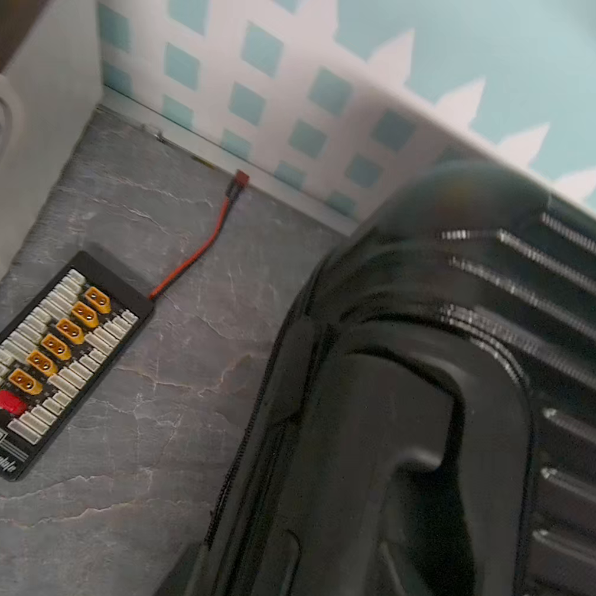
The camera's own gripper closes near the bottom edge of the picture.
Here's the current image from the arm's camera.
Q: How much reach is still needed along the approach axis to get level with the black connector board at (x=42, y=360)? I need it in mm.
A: 168 mm
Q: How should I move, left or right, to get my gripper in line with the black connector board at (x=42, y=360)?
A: left
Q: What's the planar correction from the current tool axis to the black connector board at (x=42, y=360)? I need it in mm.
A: left: 161 mm and down: 39 mm
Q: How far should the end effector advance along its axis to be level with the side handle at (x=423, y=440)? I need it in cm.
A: 4.2 cm
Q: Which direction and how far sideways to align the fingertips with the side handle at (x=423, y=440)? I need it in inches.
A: right: 1.8 in
